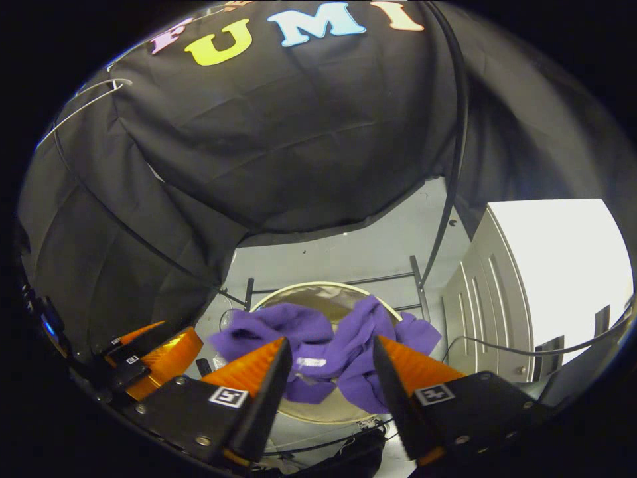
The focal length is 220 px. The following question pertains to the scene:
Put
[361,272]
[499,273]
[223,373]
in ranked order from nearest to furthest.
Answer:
[223,373]
[499,273]
[361,272]

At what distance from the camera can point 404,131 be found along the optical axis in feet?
2.599

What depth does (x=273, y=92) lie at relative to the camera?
661 millimetres

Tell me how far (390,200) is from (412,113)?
53.5 cm

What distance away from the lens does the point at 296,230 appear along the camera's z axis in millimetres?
1185

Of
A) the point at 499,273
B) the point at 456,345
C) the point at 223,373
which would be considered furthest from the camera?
the point at 456,345

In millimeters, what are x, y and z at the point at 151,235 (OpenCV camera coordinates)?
(-854, -28, 838)

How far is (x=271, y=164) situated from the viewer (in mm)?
910

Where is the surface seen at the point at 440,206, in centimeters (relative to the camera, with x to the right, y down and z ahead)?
(67.3, -20.7, 101.9)

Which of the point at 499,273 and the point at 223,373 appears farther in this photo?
the point at 499,273

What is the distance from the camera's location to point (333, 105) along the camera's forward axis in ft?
2.320

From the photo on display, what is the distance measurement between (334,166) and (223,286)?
3.065ft

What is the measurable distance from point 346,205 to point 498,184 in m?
0.789

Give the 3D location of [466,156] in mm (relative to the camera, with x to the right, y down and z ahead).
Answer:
(766, -502, 834)

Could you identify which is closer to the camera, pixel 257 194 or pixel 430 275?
pixel 430 275

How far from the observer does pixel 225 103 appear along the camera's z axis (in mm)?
677

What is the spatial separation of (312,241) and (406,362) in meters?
1.037

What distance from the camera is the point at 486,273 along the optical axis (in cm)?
35.5

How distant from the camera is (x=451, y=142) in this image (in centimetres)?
83.2

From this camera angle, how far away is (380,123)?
755 mm

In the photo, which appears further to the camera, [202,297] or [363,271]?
[202,297]

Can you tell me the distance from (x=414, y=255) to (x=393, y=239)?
0.141m

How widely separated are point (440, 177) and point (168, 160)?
1583 millimetres
